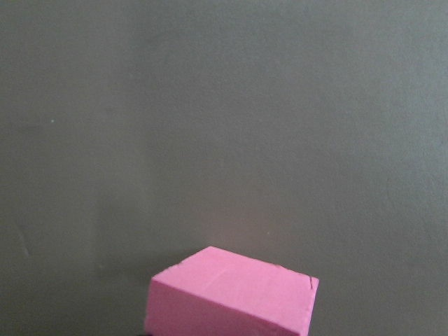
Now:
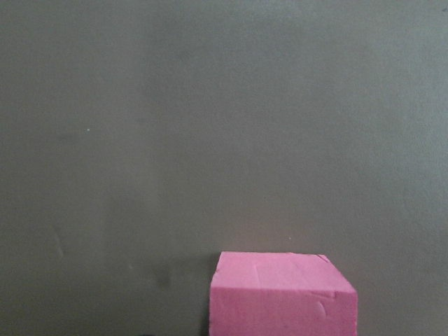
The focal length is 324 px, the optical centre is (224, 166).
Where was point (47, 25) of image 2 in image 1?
[8, 9]
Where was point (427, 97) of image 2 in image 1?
[411, 83]
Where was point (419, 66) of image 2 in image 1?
[403, 50]
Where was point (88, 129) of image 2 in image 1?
[54, 121]
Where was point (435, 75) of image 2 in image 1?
[419, 60]
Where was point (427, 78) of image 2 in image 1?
[411, 63]
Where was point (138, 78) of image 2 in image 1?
[107, 65]
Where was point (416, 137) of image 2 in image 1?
[400, 125]
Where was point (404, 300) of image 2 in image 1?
[388, 296]
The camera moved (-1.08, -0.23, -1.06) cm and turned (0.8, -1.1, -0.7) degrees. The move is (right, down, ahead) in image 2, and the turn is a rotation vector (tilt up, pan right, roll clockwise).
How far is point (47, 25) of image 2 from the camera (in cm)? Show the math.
Match in image 1: (8, 9)
Lens distortion: small
Without the rotation = (8, 9) rotated by (-0.8, 1.1, 0.7) degrees = (20, 14)
Parallax in x = 20 - 47 = -27 px
Pixels from centre = 20 - 224 = -204 px
Depth = (focal length * move right - pixels from centre * move ahead) / parallax = (324 * (-1.08) - (-204) * (-1.06)) / (-27) = (-349.92 - 216.24) / (-27) = -566.16 / (-27) = 21.0 cm
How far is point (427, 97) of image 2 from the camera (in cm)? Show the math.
Match in image 1: (411, 83)
Lens distortion: small
Without the rotation = (411, 83) rotated by (-0.8, 1.1, 0.7) degrees = (420, 89)
Parallax in y = 89 - 97 = -8 px, too small to triangulate
Depth by eye: about 20.0 cm
